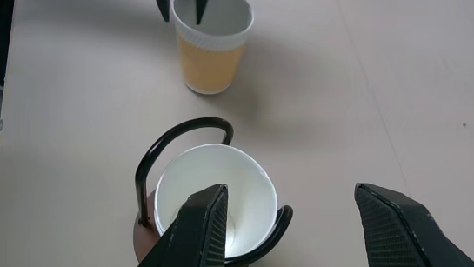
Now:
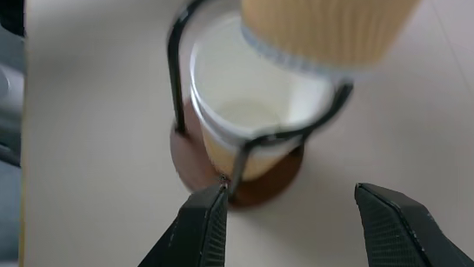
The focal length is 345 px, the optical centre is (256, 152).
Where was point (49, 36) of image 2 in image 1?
[25, 123]
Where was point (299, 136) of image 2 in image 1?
[244, 258]
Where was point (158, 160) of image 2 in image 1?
[122, 245]
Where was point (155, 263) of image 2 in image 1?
on the gripper
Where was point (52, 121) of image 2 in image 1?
[22, 207]
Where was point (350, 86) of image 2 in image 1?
[287, 213]
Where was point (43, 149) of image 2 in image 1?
[10, 235]
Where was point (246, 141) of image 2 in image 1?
hidden
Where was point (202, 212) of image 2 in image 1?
on the gripper
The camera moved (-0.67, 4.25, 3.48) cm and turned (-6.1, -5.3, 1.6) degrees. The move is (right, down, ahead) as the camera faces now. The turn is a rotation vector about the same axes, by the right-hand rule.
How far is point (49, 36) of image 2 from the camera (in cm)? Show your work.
In image 1: (25, 123)
Lens distortion: small
Corrected for the turn = (25, 123) rotated by (6.1, 5.3, -1.6) degrees = (65, 94)
Disparity in y = 94 - 36 = 58 px
Pixels from centre = 94 - 152 = -58 px
Depth = (focal length * move down - pixels from centre * move ahead) / disparity = (345 * 4.25 - (-58) * 3.48) / 58 = (1466.25 - (-201.84)) / 58 = 1668.09 / 58 = 28.8 cm
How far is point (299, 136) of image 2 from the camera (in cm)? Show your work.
In image 1: (244, 258)
Lens distortion: small
Corrected for the turn = (244, 258) rotated by (6.1, 5.3, -1.6) degrees = (278, 219)
Disparity in y = 219 - 136 = 83 px
Pixels from centre = 219 - 152 = 67 px
Depth = (focal length * move down - pixels from centre * move ahead) / disparity = (345 * 4.25 - 67 * 3.48) / 83 = (1466.25 - 233.16) / 83 = 1233.09 / 83 = 14.9 cm
